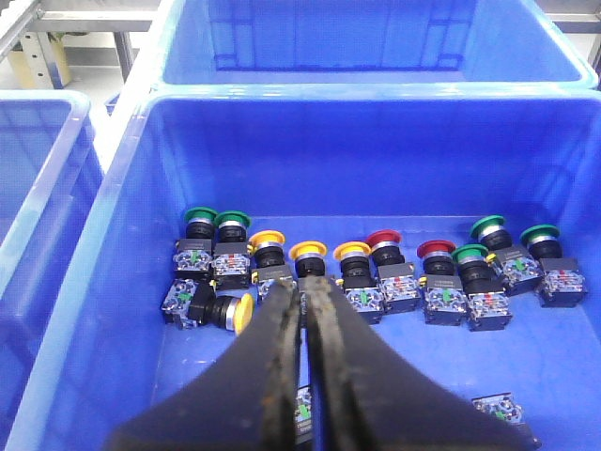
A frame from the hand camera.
- What distance separates the point at column 364, row 236 from the camera? No need to be exact. Answer in a sentence.
- The camera's distance to the point at column 364, row 236 comes out to 50 cm.
- What's the 3D distance the point at column 312, row 400 to the point at column 109, row 358? No need to be exact. Answer in a sentence.
- The actual distance between the point at column 312, row 400 and the point at column 109, row 358 is close to 23 cm.
- Depth estimate for the point at column 312, row 400, please. No need to be exact. Answer in a sentence.
- The camera's distance to the point at column 312, row 400 comes out to 11 cm.
- Camera-to-point at column 252, row 123 range? No need to be exact. Answer in a sentence.
- From the viewpoint of this photo, the point at column 252, row 123 is 42 cm away.
- Do you think the point at column 292, row 255 or the point at column 109, row 358 is closer to the camera? Answer in a sentence.
- In this photo, of the point at column 292, row 255 and the point at column 109, row 358, the one closer to the camera is the point at column 109, row 358.
